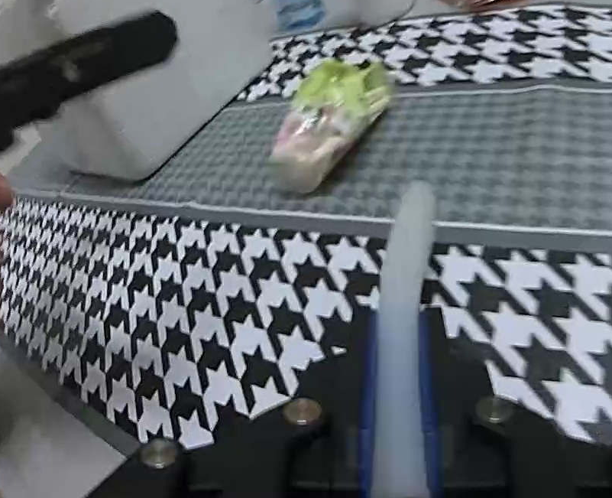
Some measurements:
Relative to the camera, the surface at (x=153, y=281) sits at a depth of 24 cm.
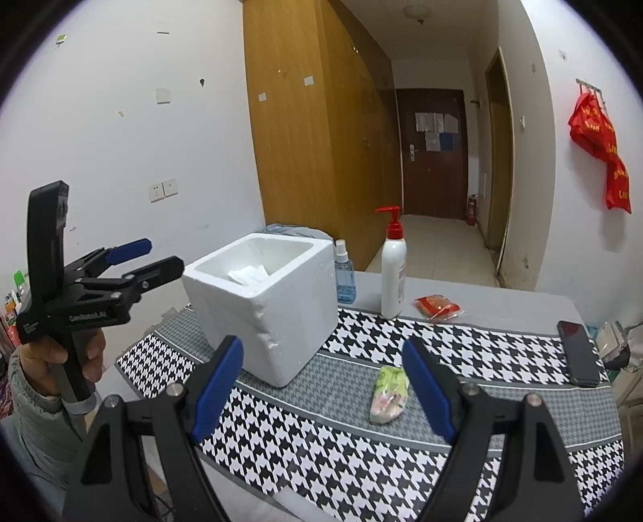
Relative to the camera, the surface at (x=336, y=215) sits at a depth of 152 cm.
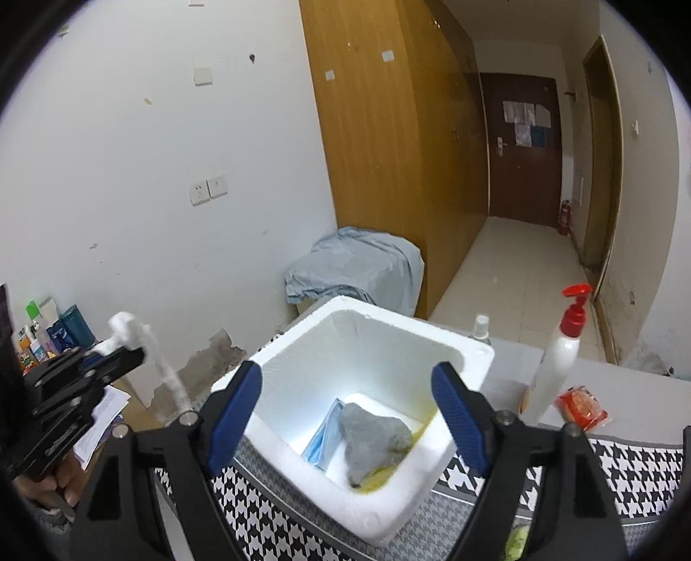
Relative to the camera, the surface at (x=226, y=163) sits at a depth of 95 cm.
